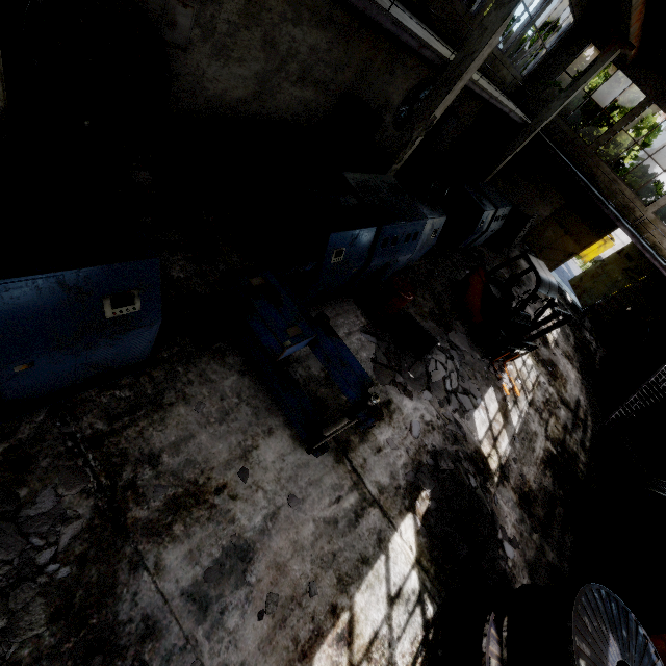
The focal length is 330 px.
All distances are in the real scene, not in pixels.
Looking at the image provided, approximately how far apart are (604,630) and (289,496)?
4.17m

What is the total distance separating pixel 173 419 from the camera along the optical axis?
170 inches

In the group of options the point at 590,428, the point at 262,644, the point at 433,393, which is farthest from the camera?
the point at 590,428

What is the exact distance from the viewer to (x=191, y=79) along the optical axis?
738cm

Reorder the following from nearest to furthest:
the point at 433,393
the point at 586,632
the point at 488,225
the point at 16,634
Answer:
the point at 16,634 → the point at 586,632 → the point at 433,393 → the point at 488,225

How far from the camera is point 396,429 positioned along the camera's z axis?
6398 millimetres

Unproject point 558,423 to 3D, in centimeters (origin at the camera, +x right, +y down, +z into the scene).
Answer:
(693, 277, 1024)

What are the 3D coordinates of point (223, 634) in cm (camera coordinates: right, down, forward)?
(-115, 317, 350)

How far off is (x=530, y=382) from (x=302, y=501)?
9.02 metres

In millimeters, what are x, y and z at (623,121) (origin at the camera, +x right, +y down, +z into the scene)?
(13839, -10076, 15844)

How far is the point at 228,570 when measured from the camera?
12.5ft

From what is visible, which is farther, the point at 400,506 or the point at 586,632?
the point at 400,506

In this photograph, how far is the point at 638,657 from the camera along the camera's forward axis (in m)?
4.15

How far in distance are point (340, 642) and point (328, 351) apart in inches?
139

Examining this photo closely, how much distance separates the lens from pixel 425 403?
7262 millimetres

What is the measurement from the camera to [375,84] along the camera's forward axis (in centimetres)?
1096

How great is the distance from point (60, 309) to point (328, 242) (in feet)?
12.1

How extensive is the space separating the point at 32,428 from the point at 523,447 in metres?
9.63

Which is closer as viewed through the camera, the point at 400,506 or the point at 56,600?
the point at 56,600

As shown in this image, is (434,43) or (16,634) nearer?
(16,634)

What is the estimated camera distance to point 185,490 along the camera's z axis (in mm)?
3988

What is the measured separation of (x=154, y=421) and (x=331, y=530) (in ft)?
9.25

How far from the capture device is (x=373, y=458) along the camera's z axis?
18.8ft
